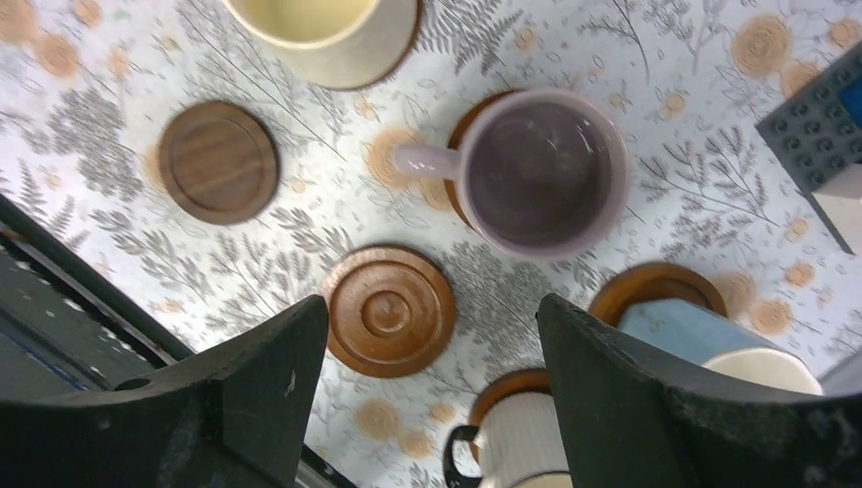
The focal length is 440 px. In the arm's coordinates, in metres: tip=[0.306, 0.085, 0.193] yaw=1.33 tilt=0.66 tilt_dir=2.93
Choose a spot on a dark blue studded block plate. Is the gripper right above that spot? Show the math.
Dark blue studded block plate: pixel (818, 132)
Where the gripper would land: (443, 219)
Gap right in the picture ≈ 0.262 m
Gap up in the picture ≈ 0.061 m
Picture right, in the arm's axes = (cos(yaw), sin(yaw)) = (cos(1.33), sin(1.33)) = (0.238, 0.971)
Picture up, in the arm's axes = (-sin(yaw), cos(yaw)) = (-0.971, 0.238)
Move = gap right × picture right + gap up × picture up = 0.262 × (0.238, 0.971) + 0.061 × (-0.971, 0.238) = (0.003, 0.269) m
Target = tip + move = (0.306, 0.085) + (0.003, 0.269) = (0.309, 0.354) m
Distance to move = √(0.003² + 0.269²) = 0.269 m
Lined up (within 0.02 m)? 0.269 ≥ 0.02, so no
